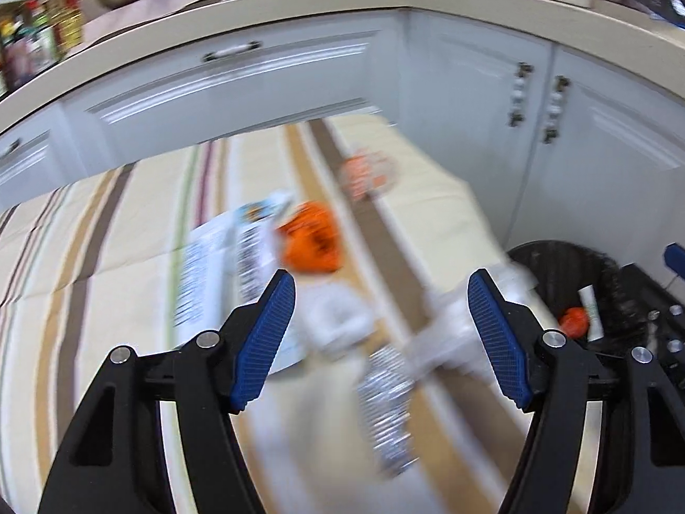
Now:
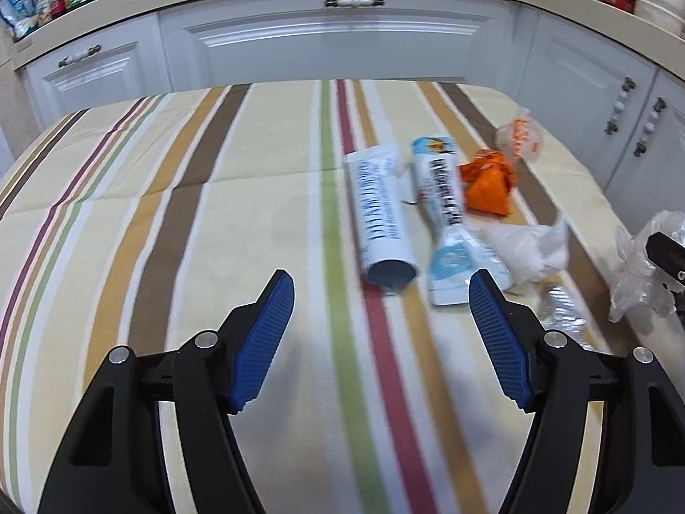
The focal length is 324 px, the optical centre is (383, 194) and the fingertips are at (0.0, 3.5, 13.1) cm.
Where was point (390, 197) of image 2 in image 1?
[207, 276]
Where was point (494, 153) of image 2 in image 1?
[306, 209]
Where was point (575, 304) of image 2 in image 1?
[403, 364]
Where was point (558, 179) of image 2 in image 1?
[412, 209]
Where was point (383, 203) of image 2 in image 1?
[199, 284]
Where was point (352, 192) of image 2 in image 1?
[184, 273]
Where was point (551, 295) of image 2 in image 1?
[375, 356]
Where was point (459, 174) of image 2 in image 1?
[282, 236]
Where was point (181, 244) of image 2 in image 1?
[77, 334]
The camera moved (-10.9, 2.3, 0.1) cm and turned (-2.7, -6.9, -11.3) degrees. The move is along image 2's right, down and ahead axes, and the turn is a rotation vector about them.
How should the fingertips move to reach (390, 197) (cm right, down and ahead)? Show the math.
Same point in image 1: (207, 276)
Lens distortion: too large to triangulate
Estimated depth: about 20.4 cm
Right of the camera = (x - centre x) * depth / focal length = (390 - 383) * 20.4 / 324 = 0.4 cm
Down from the camera = (y - centre y) * depth / focal length = (197 - 194) * 20.4 / 324 = 0.2 cm
Offset = (right, down, depth) - fingertips = (0.4, 0.2, 20.4) - (0.0, 3.5, 13.1) = (0.4, -3.3, 7.3) cm
Is that point where the fingertips would close? no
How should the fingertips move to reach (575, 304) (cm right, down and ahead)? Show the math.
Same point in image 1: (403, 364)
Lens distortion: too large to triangulate
Estimated depth: about 15.8 cm
Right of the camera: about 11.3 cm
Down from the camera: about 6.5 cm
Offset = (right, down, depth) - fingertips = (11.3, 6.5, 15.8) - (0.0, 3.5, 13.1) = (11.3, 3.0, 2.7) cm
Is that point where the fingertips would close? no
